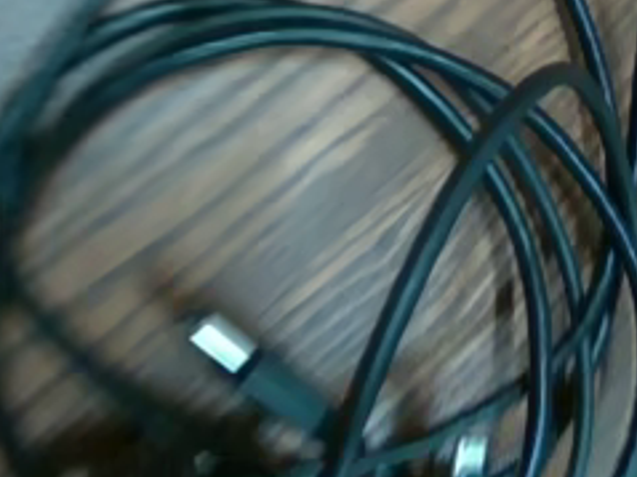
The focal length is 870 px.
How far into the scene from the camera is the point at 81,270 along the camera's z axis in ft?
0.582

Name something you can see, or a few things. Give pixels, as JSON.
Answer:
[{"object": "tangled cables", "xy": [374, 225]}]

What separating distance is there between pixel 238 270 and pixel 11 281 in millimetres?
43

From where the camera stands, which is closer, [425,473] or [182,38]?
[182,38]

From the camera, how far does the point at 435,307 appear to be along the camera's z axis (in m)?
0.195

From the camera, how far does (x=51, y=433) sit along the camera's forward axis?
0.179 m

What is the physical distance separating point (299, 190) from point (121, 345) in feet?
0.155

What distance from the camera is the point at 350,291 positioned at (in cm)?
19.0

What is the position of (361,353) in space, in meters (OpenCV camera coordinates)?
(0.010, 0.025, 0.192)

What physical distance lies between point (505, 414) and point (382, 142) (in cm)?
7.0

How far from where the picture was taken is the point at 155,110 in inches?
7.02

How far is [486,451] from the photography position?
194 millimetres

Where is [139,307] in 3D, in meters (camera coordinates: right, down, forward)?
(-0.035, 0.014, 0.181)

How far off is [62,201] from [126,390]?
0.129ft

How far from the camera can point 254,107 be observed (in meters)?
0.183

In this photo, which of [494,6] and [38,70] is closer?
[38,70]

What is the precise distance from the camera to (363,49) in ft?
0.604
